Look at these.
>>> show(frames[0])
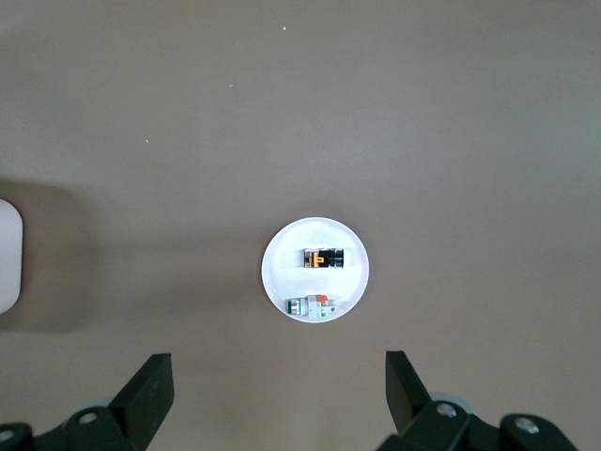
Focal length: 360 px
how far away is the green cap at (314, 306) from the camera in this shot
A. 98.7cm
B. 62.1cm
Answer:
B. 62.1cm
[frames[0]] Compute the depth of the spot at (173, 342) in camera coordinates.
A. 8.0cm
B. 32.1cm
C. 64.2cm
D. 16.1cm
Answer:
C. 64.2cm
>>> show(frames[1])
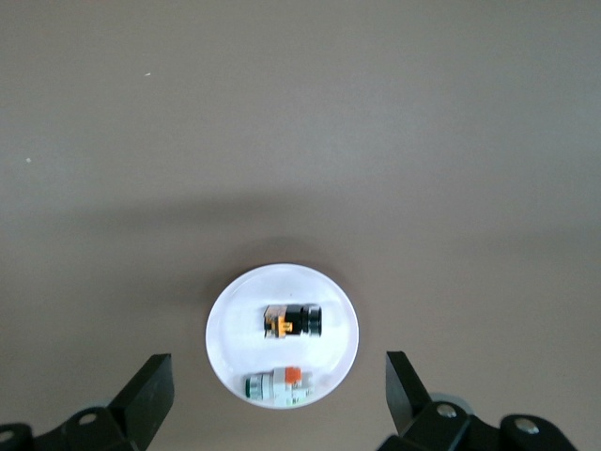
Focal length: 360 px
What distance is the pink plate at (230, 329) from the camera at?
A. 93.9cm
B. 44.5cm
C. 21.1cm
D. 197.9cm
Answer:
B. 44.5cm
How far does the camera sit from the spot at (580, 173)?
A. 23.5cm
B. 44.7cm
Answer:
B. 44.7cm
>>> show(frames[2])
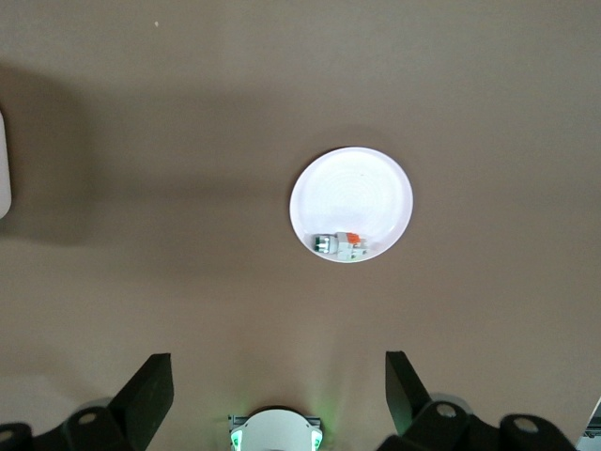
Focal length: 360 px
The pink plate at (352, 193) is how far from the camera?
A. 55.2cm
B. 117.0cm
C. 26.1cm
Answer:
A. 55.2cm
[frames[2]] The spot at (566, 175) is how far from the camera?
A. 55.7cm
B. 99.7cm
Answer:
A. 55.7cm
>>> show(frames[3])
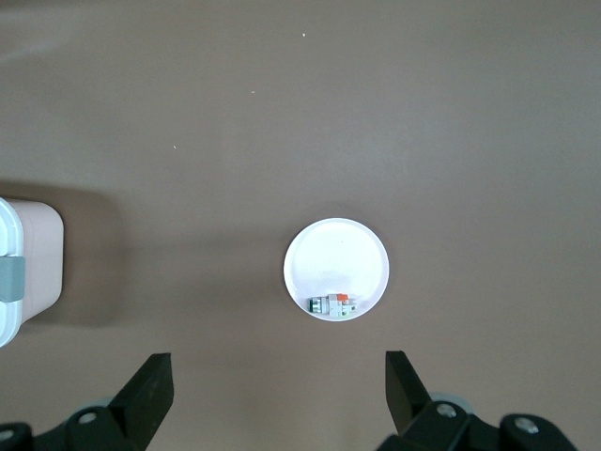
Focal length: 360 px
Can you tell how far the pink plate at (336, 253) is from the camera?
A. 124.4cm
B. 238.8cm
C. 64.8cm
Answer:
C. 64.8cm
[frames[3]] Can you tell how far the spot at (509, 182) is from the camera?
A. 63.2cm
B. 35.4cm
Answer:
A. 63.2cm
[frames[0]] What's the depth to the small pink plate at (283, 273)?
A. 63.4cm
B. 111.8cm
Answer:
A. 63.4cm
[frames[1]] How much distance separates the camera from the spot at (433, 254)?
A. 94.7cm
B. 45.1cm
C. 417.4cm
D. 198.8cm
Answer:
B. 45.1cm
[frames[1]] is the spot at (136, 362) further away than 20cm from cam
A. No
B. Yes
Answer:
B. Yes
